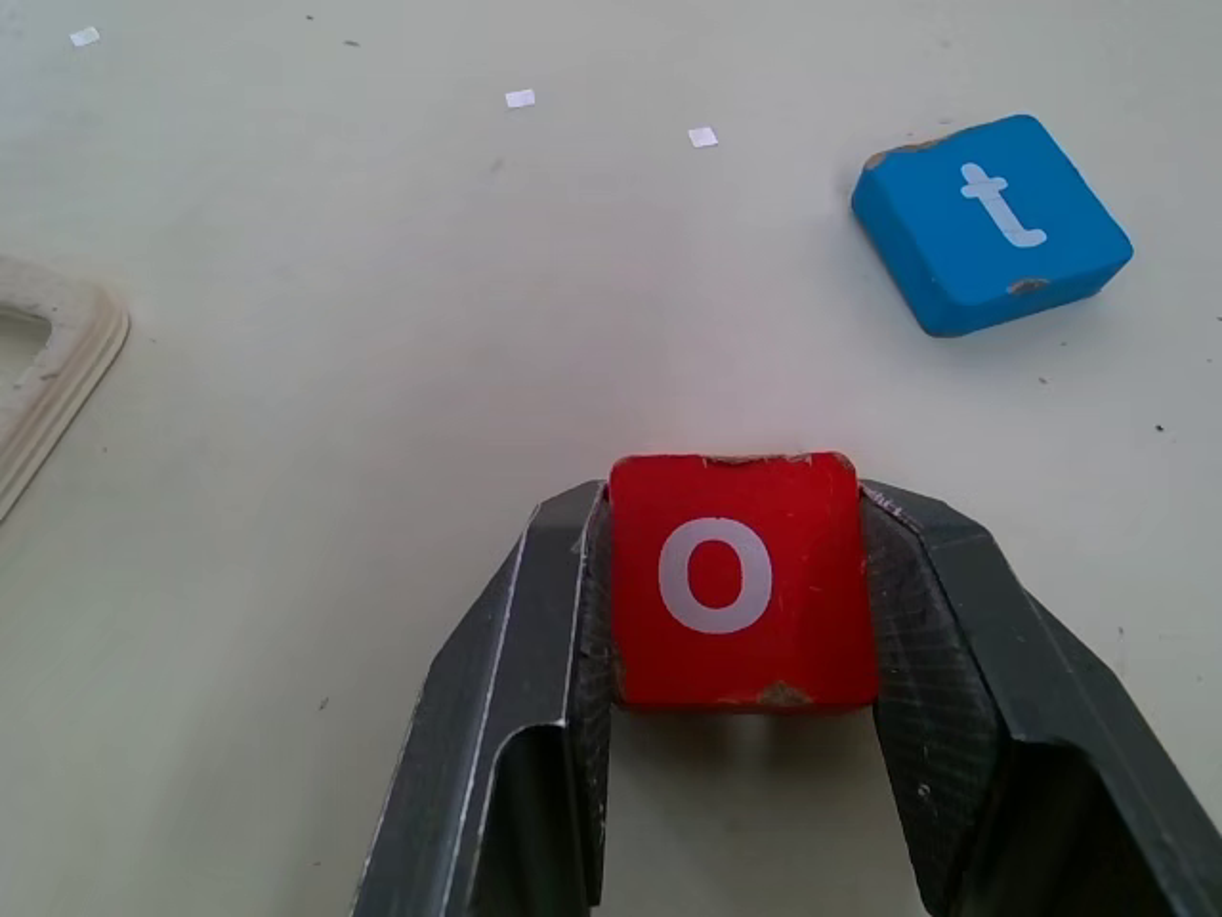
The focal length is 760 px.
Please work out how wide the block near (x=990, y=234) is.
3.1 centimeters.
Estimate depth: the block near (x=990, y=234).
10.8 centimeters.
